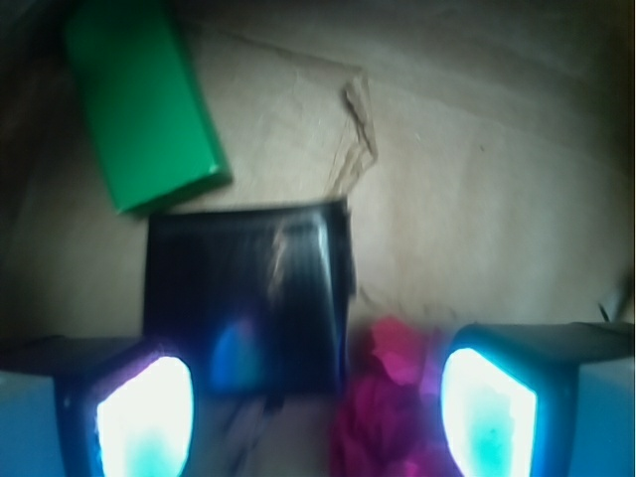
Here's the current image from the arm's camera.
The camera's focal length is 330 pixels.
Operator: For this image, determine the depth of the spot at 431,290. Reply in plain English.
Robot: The z-distance from the camera to the spot at 431,290 is 9.8 centimetres.
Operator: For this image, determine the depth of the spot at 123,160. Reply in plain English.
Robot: The z-distance from the camera to the spot at 123,160 is 8.2 centimetres.
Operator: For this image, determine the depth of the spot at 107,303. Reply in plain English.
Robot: The z-distance from the camera to the spot at 107,303 is 9.4 centimetres.
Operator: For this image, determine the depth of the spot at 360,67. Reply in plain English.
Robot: The z-distance from the camera to the spot at 360,67 is 9.9 centimetres.
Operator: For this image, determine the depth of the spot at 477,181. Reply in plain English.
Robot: The z-distance from the camera to the spot at 477,181 is 10.0 centimetres.
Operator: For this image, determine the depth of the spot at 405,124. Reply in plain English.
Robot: The z-distance from the camera to the spot at 405,124 is 10.0 centimetres.
